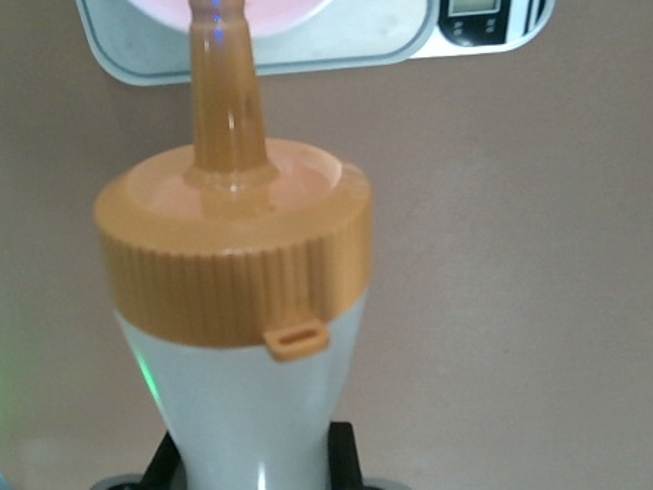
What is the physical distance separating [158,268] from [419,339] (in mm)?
344

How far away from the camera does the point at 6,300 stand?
371 mm

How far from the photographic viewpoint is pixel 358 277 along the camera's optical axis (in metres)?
0.286

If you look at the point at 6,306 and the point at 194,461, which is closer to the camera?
the point at 194,461

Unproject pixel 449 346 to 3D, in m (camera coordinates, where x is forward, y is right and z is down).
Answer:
(0.414, 0.088, 0.073)

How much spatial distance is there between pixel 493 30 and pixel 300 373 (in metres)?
0.214

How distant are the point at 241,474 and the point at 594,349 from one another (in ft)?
1.252

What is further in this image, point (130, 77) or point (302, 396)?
point (130, 77)

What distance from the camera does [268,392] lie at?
0.095 m

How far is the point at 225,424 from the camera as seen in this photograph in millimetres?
99

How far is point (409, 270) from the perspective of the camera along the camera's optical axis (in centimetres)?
36.8

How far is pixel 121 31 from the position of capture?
0.760ft

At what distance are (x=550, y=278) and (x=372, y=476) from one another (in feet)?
0.845

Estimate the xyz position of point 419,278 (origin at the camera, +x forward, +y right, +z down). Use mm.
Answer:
(373, 60, 22)

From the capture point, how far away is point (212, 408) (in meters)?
0.097

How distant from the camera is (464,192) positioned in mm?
333

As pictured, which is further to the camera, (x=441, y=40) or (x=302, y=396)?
(x=441, y=40)

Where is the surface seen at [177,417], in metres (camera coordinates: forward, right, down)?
(0.104, -0.028, 0.032)

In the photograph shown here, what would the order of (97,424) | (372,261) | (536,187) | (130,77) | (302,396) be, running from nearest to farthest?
1. (302,396)
2. (130,77)
3. (536,187)
4. (372,261)
5. (97,424)

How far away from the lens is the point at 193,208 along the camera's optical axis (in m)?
0.088

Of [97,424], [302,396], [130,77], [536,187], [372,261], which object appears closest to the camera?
[302,396]

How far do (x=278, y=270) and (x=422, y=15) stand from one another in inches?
7.43

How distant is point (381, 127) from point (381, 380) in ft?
0.691
